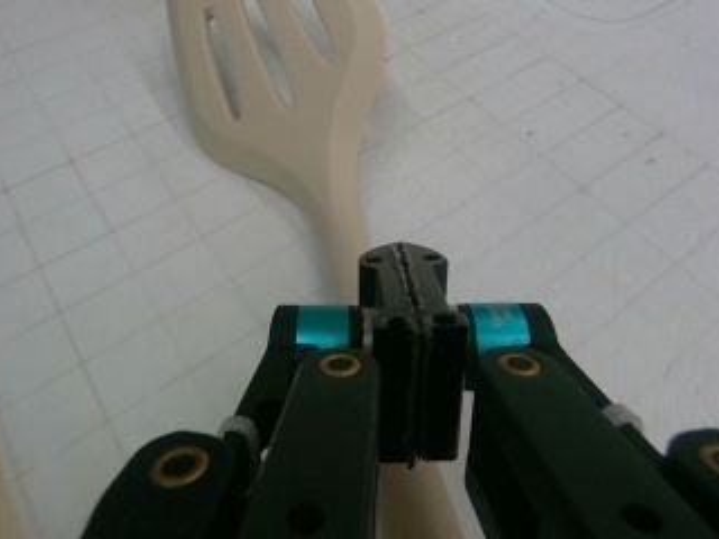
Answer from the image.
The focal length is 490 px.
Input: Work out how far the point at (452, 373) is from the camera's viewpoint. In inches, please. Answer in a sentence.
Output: The point at (452, 373) is at a depth of 2.9 in.
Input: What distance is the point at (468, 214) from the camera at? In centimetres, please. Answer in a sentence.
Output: Measured from the camera, the point at (468, 214) is 16.7 cm away.
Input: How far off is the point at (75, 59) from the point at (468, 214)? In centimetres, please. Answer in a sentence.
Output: The point at (468, 214) and the point at (75, 59) sit about 17.9 cm from each other.
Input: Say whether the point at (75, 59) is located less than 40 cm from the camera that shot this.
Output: yes
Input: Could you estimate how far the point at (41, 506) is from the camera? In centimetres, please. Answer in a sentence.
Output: Looking through the camera, the point at (41, 506) is about 11.7 cm away.
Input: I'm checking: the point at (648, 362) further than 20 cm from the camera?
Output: no
